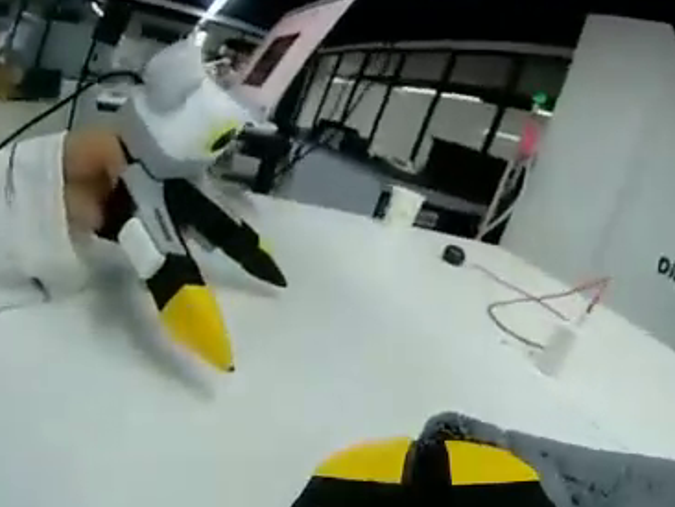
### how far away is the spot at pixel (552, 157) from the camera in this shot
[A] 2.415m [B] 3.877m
[A]

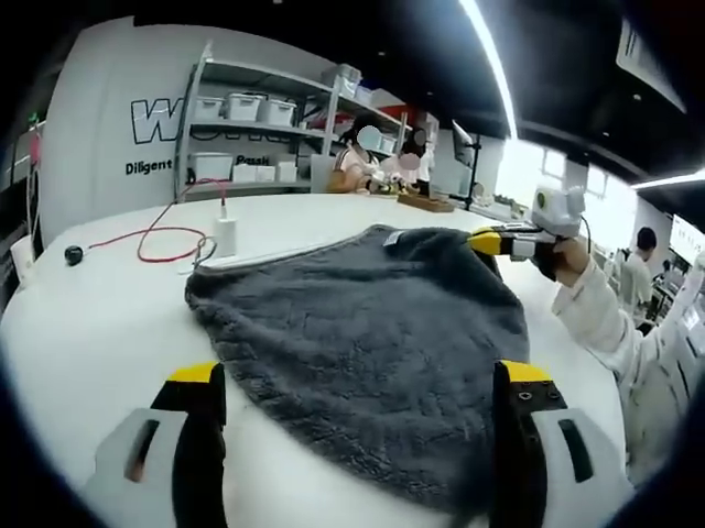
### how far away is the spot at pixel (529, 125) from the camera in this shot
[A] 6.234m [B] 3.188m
[B]

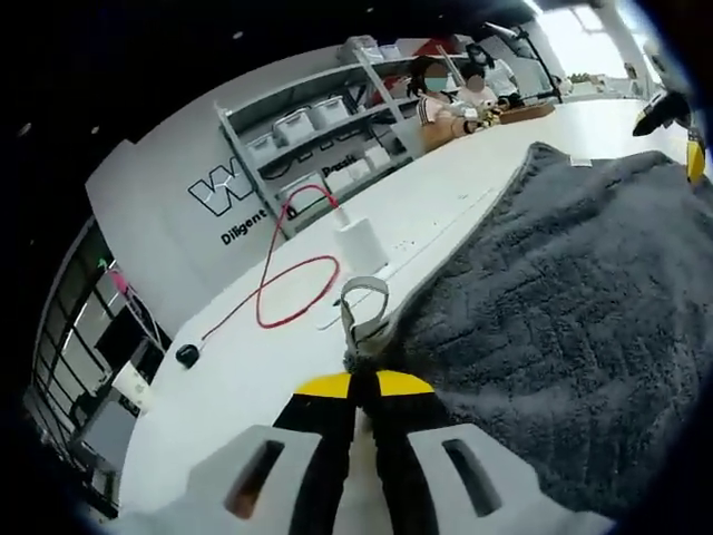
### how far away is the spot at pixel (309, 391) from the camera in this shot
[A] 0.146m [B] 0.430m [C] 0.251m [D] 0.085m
[D]

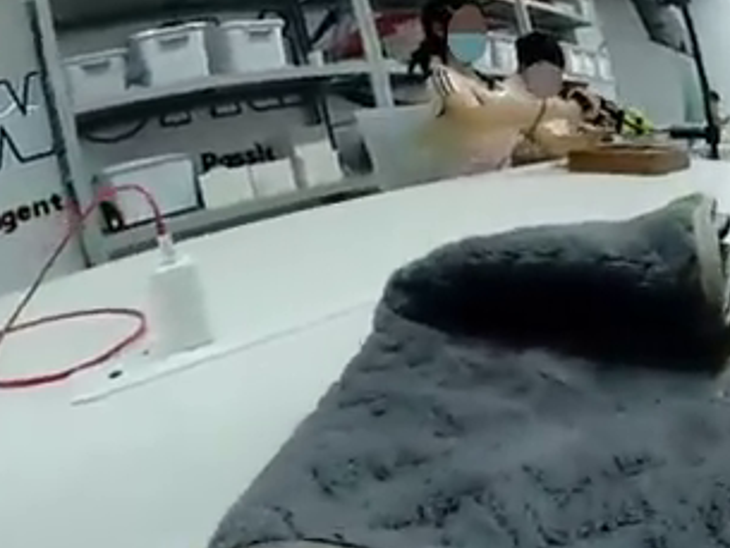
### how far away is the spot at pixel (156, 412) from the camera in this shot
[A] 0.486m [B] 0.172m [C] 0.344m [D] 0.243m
[D]

